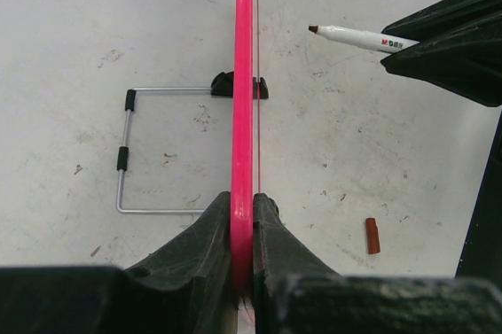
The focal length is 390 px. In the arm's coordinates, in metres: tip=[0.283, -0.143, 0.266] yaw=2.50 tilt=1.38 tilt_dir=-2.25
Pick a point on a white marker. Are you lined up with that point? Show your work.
White marker: at (371, 41)
Where the gripper would land if lowered straight down: (197, 296)
Gap right in the image ≈ 0.067 m
Gap up in the image ≈ 0.100 m
Image right, in the arm's axes = (cos(yaw), sin(yaw)) = (cos(2.50), sin(2.50)) = (-0.801, 0.598)
Image up, in the arm's axes = (-sin(yaw), cos(yaw)) = (-0.598, -0.801)
Move = gap right · image right + gap up · image up = 0.067 · (-0.801, 0.598) + 0.100 · (-0.598, -0.801) = (-0.113, -0.040) m
Goal = tip + move = (0.283, -0.143) + (-0.113, -0.040) = (0.170, -0.183) m
Length of the move = √((-0.113)² + (-0.040)²) = 0.120 m
Lined up (within 0.02 m)? 0.120 ≥ 0.02, so no
